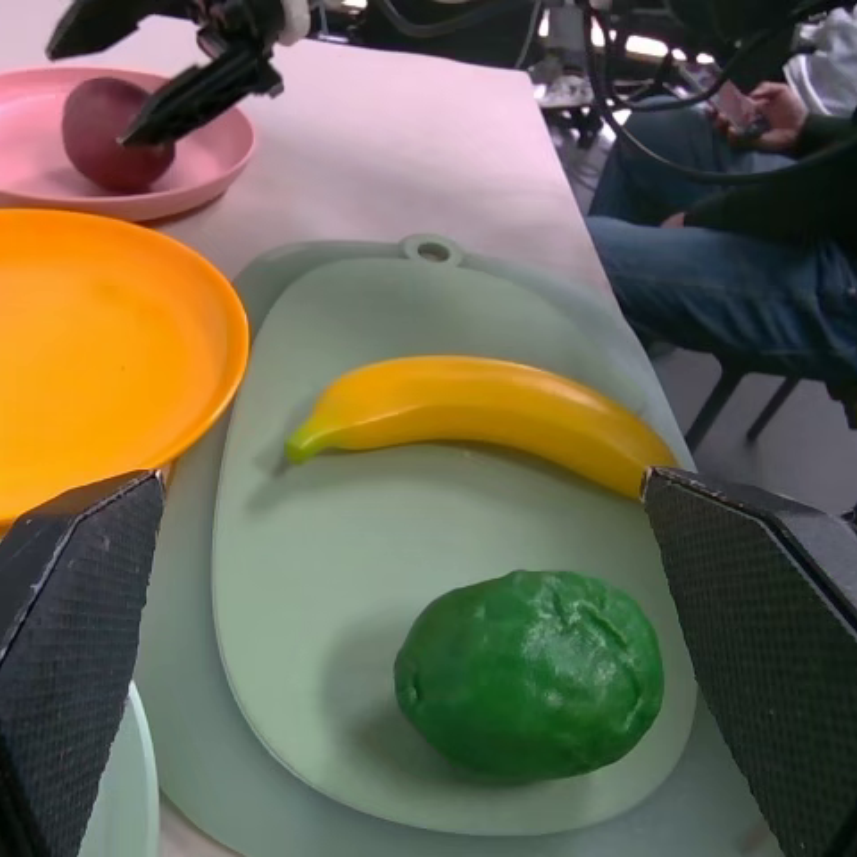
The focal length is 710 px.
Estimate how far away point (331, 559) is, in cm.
23.9
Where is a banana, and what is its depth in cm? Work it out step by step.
Location: (409, 400)
Opposite edges: (316, 402), (662, 439)
Span in the image = sqrt((662 - 316)^2 + (439 - 402)^2) = 348 px
Real span ≈ 13.7 cm
Depth = focal length * real span / span in the image = 710 * 13.7 / 348 = 28.0 cm
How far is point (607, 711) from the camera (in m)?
0.168
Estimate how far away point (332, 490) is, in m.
0.262
